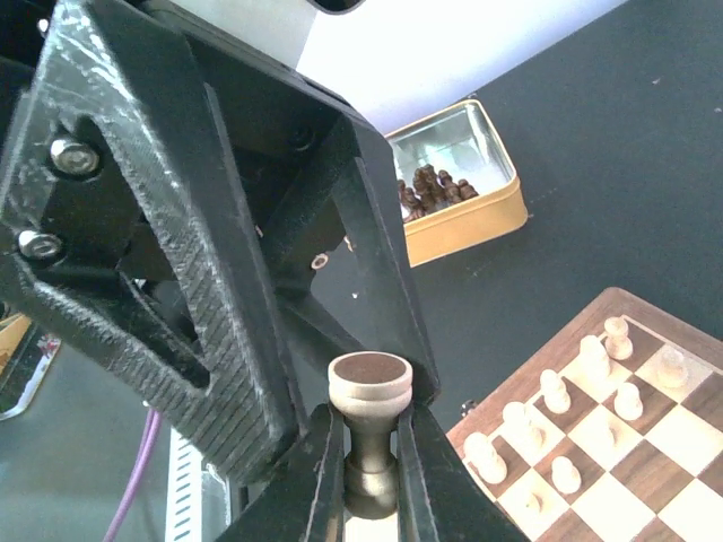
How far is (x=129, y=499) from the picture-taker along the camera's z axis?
0.44 m

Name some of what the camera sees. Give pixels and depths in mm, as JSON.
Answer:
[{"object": "tin", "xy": [469, 235], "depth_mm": 446}]

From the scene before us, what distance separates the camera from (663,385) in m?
0.28

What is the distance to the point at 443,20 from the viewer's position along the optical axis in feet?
2.10

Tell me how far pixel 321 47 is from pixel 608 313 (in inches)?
20.33

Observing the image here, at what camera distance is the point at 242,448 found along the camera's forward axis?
0.07 meters

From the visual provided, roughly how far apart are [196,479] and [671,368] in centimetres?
40.4

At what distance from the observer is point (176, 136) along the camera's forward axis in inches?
2.73

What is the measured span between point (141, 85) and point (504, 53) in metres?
0.75

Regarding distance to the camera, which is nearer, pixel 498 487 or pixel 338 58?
pixel 498 487

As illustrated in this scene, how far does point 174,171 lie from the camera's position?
6.7cm

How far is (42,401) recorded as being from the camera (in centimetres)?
62.9

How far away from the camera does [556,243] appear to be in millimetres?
413

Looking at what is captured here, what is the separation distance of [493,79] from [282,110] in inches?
24.91

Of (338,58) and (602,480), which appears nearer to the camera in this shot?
(602,480)

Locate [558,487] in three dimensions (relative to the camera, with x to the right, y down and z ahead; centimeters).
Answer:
(12.1, 12.9, 26.2)

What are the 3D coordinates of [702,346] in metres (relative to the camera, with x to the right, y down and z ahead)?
(0.221, 0.047, 0.280)

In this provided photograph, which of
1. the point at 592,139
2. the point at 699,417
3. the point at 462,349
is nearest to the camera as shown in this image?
the point at 699,417
